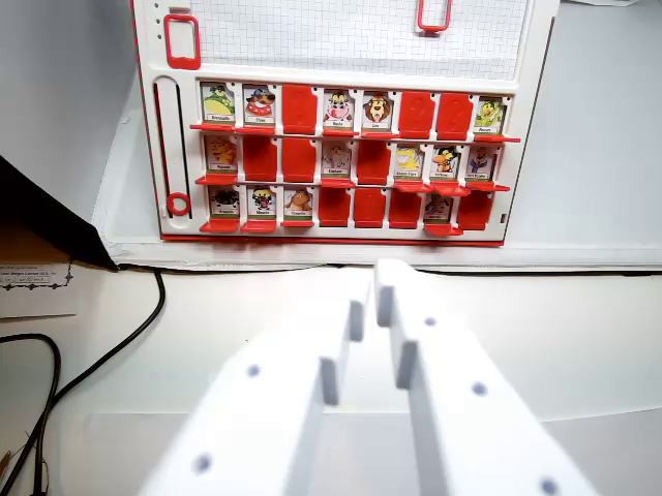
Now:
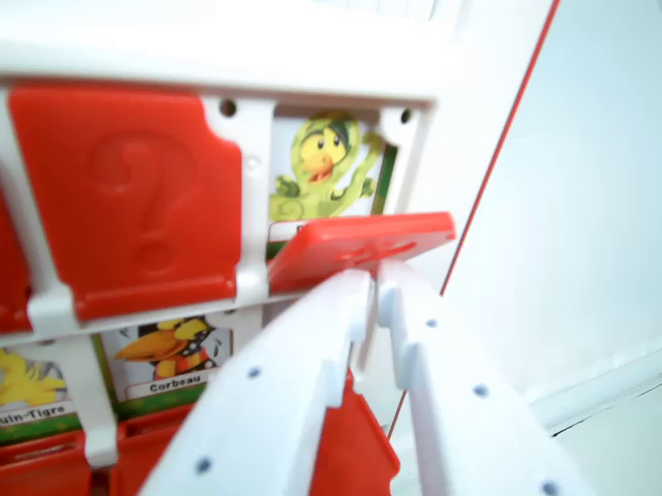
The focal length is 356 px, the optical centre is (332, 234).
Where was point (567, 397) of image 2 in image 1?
[609, 255]
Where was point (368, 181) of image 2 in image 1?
[499, 117]
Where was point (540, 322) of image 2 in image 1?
[586, 209]
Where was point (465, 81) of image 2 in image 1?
[521, 89]
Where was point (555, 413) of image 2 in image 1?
[601, 261]
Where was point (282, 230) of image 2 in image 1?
[476, 128]
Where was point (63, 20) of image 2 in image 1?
[452, 82]
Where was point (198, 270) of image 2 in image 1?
[459, 130]
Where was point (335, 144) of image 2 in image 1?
[490, 107]
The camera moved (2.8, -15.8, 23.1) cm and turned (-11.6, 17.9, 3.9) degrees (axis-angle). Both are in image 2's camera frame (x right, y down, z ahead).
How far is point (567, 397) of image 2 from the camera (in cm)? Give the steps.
Match in image 1: (609, 255)
Lens distortion: small
With the camera's turn undone = (609, 255) rotated by (11.6, -17.9, -3.9) degrees = (462, 172)
Shift in y = 172 - 397 = -225 px
Pixels from centre = 172 - 234 = -62 px
Depth = (focal length · move down - pixels from centre · move ahead) / shift = (356 · (-15.8) - (-62) · 23.1) / (-225) = (-5624.8 - (-1432.2)) / (-225) = -4192.6 / (-225) = 18.6 cm
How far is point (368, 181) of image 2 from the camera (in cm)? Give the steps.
Match in image 1: (499, 117)
Lens distortion: small
With the camera's turn undone = (499, 117) rotated by (11.6, -17.9, -3.9) degrees = (375, 37)
Shift in y = 37 - 181 = -144 px
Pixels from centre = 37 - 234 = -197 px
Depth = (focal length · move down - pixels from centre · move ahead) / shift = (356 · (-15.8) - (-197) · 23.1) / (-144) = (-5624.8 - (-4550.7)) / (-144) = -1074.1 / (-144) = 7.5 cm
